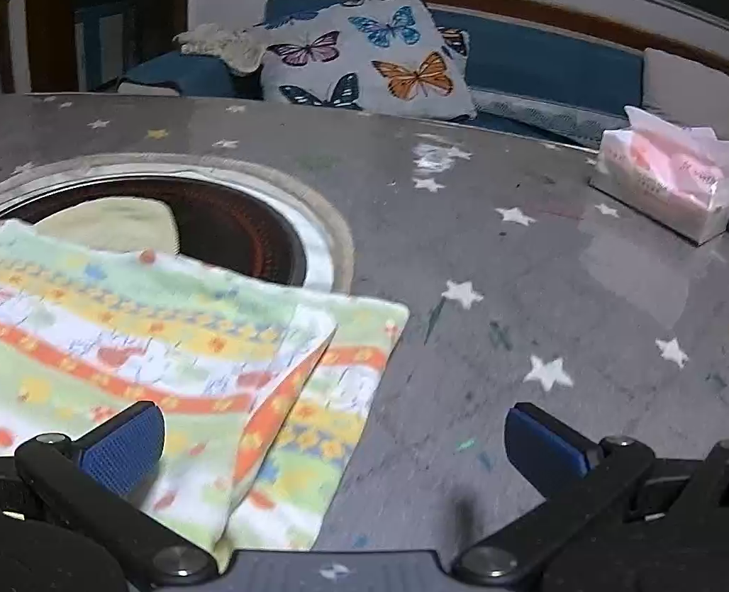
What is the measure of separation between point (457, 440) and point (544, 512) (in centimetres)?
13.3

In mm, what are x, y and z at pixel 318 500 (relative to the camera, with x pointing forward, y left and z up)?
(163, 14, -67)

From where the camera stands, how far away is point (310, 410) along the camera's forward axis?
0.631 feet

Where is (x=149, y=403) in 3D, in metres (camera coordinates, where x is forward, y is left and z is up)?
(0.123, 0.053, -0.027)

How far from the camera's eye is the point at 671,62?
150.6cm

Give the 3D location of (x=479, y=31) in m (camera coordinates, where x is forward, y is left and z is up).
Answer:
(1.611, -0.403, 0.895)

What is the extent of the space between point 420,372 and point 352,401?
4.4 cm

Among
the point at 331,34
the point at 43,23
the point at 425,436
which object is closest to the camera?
the point at 425,436

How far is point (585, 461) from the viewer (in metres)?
0.096

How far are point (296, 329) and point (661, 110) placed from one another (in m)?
1.840

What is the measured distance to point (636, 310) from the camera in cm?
28.7

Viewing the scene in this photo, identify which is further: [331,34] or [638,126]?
[331,34]

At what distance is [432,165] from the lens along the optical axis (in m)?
0.436

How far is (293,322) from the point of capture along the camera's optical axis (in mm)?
223

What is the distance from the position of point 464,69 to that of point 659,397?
166.5 centimetres

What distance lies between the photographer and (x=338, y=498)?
17.2 centimetres

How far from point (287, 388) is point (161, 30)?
3.802m

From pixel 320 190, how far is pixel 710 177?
319 millimetres

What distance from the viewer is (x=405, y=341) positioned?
0.245 meters

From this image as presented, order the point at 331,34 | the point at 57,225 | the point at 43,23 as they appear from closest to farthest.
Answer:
the point at 57,225 → the point at 331,34 → the point at 43,23

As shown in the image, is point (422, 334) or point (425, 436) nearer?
point (425, 436)

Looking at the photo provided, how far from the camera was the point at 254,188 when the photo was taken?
37.3 cm
